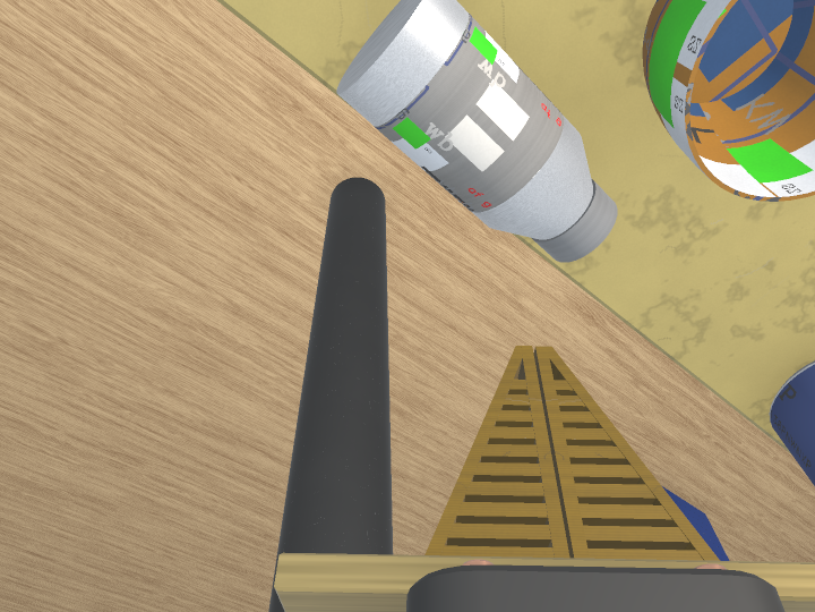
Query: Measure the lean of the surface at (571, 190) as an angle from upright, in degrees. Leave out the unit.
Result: 54
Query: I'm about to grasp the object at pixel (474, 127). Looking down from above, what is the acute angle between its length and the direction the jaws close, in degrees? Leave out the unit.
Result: 43
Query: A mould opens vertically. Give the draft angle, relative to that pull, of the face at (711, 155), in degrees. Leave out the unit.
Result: 7
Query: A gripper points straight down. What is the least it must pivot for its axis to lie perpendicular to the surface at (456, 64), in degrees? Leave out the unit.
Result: 31
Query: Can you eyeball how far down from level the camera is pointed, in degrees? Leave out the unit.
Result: 55
